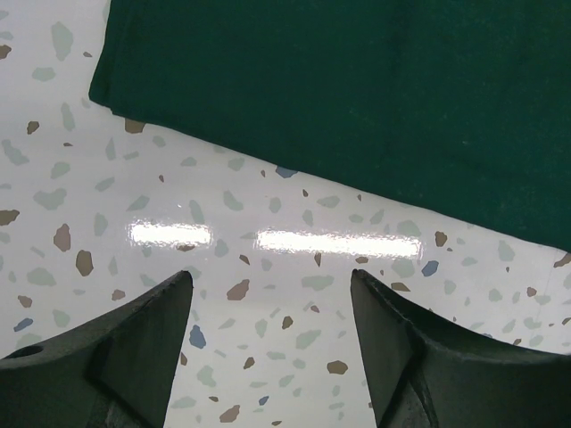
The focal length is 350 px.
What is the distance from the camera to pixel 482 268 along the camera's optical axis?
0.29 metres

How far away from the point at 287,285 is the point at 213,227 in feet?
0.24

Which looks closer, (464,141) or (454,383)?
(454,383)

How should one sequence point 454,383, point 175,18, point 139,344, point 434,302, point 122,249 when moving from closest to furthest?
point 454,383 < point 139,344 < point 175,18 < point 122,249 < point 434,302

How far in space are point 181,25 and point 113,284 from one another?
19.0 centimetres

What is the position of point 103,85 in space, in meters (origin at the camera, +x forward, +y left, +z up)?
(0.225, 0.123, 0.086)

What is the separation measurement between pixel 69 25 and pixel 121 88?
0.156 ft

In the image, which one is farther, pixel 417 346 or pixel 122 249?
pixel 122 249

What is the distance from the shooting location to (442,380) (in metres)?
0.06

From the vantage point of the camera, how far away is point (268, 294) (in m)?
0.28

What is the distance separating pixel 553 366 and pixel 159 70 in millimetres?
247

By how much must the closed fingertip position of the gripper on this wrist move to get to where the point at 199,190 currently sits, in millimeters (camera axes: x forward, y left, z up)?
(102, 58, 44)

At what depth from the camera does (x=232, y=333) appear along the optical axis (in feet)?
0.92

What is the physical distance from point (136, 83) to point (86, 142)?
0.177ft

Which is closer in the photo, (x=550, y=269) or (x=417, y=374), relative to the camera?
(x=417, y=374)

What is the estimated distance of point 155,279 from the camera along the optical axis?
0.864 ft

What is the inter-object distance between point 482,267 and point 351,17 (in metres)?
0.22

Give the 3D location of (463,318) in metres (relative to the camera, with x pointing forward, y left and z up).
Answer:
(0.303, -0.151, -0.090)

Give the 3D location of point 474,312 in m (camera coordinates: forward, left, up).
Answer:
(0.303, -0.161, -0.084)

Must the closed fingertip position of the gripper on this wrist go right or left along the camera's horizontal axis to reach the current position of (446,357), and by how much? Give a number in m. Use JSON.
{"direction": "right", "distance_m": 0.037}

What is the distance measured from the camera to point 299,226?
0.27m

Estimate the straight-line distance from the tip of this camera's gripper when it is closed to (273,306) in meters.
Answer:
0.14

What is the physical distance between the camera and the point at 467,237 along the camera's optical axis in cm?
28.4

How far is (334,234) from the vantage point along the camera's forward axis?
0.886ft

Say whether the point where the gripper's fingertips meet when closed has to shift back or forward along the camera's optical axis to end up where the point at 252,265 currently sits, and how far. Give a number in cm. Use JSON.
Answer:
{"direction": "forward", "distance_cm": 12.1}

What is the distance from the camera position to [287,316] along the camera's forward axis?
28.3 cm

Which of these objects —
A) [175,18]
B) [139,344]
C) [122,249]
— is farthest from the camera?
[122,249]
